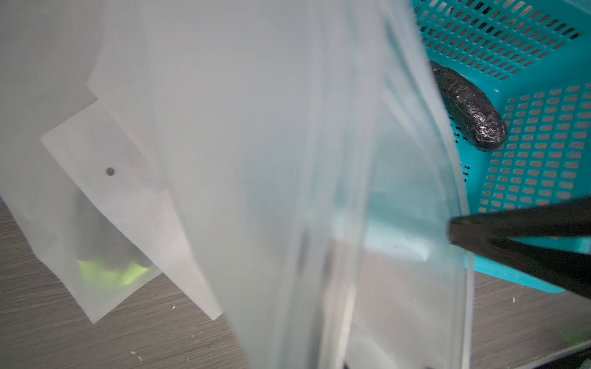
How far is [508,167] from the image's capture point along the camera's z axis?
0.885 ft

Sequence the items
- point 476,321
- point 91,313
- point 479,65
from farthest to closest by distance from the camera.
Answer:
point 476,321
point 479,65
point 91,313

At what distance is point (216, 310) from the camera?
0.860 feet

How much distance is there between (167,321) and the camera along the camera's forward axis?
0.255 metres

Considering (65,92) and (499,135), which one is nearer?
(65,92)

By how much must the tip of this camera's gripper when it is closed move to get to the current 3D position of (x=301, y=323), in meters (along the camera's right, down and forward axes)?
(0.000, 0.109, 0.146)

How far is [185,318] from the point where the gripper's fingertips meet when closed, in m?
0.246

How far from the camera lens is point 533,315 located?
12.58 inches

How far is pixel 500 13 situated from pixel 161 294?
48.4 centimetres

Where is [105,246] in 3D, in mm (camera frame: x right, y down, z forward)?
(-215, 72, 226)

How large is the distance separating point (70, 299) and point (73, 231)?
81 millimetres

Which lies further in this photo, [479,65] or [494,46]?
[479,65]

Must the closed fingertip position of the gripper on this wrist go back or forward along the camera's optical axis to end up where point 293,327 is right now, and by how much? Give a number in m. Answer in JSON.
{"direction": "back", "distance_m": 0.028}

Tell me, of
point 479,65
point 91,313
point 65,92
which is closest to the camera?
point 65,92

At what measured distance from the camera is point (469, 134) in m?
0.269

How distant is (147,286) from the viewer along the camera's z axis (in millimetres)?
251

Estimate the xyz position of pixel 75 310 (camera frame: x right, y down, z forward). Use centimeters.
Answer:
(-26.4, 14.6, 24.1)

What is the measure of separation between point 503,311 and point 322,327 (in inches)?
16.30

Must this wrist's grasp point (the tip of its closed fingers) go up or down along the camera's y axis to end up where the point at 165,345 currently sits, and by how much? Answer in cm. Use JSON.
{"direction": "down", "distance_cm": 14.5}

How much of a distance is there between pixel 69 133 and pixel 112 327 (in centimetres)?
21.5

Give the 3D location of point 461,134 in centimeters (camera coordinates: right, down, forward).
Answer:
(22.6, -5.6, 29.1)

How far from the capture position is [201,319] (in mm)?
259

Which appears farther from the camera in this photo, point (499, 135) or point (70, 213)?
point (499, 135)

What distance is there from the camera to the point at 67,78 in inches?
8.52

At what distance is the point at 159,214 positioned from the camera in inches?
9.49

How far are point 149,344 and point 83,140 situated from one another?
0.236 meters

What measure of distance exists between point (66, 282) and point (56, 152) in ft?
0.448
